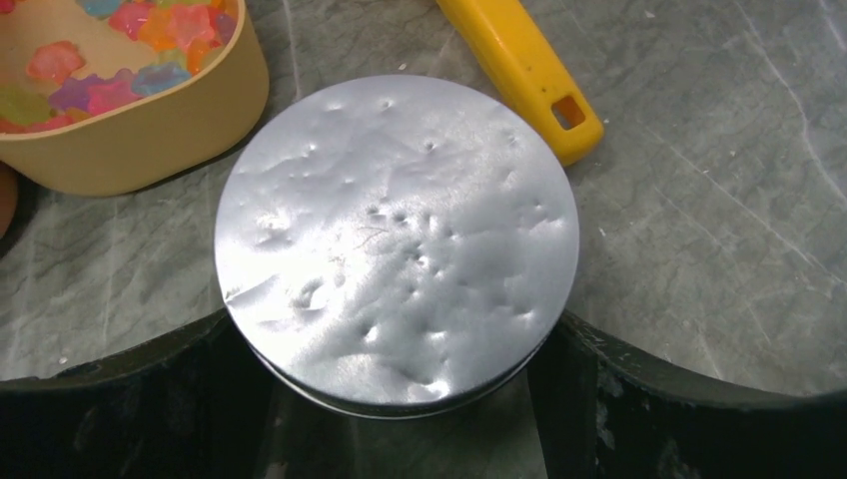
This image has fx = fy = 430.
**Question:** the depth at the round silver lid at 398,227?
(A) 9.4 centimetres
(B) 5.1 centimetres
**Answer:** (A)

